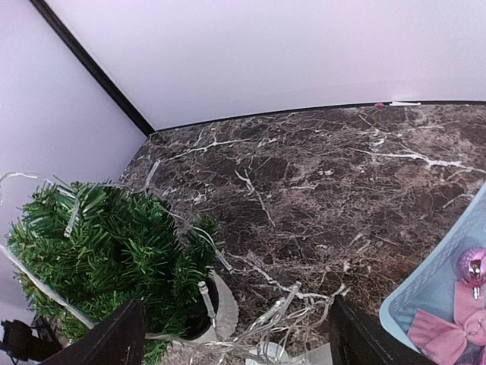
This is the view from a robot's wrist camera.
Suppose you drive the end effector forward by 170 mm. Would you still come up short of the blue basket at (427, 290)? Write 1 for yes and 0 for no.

0

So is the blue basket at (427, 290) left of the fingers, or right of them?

right

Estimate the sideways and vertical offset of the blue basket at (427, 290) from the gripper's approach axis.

right: 221 mm, then down: 122 mm

